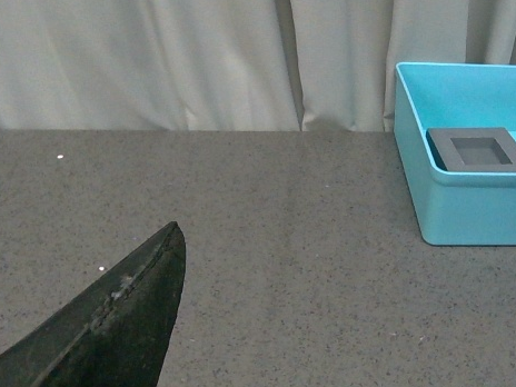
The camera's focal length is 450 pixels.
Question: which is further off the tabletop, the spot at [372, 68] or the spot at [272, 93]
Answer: The spot at [372, 68].

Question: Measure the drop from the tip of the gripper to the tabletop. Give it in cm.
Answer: 26.4 cm.

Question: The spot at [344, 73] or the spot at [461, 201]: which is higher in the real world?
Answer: The spot at [344, 73].

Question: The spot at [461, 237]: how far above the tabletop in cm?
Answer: 1.6 cm.

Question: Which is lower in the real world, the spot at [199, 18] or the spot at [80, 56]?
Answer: The spot at [80, 56].

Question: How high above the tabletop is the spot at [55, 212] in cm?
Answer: 0.0 cm.

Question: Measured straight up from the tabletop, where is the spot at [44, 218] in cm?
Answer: 0.0 cm.

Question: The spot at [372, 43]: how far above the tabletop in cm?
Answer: 12.6 cm.

